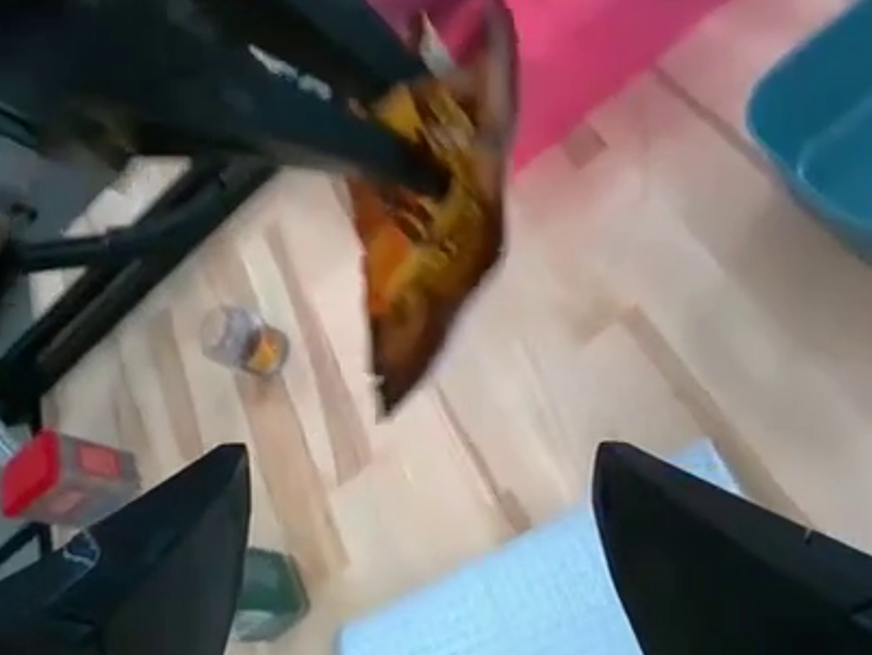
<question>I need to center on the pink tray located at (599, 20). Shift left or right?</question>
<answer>Right, as far as I can tell.</answer>
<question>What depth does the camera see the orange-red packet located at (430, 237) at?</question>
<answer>Estimated at 0.142 m.</answer>
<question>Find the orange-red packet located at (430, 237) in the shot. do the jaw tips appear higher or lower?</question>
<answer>The jaw tips are lower in the shot.</answer>
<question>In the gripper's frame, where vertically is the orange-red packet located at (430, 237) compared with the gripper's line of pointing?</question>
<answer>A correction of 0.029 m up.</answer>
